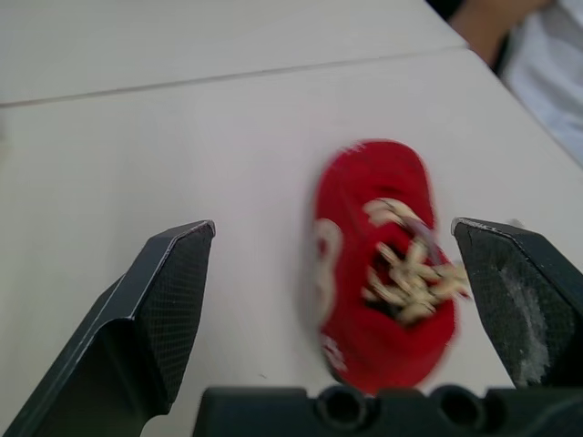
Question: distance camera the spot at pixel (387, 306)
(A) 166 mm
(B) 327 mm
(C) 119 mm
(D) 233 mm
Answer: A

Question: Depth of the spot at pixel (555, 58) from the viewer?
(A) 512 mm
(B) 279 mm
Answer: A

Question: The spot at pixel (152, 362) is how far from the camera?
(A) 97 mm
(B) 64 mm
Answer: B

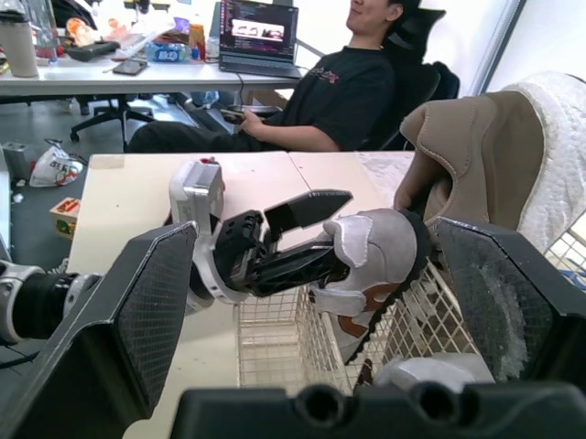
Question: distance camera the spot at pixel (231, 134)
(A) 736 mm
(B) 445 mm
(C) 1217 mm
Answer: C

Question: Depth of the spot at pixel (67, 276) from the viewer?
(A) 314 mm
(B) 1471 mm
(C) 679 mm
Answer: A

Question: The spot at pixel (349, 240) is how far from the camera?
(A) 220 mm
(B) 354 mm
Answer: A

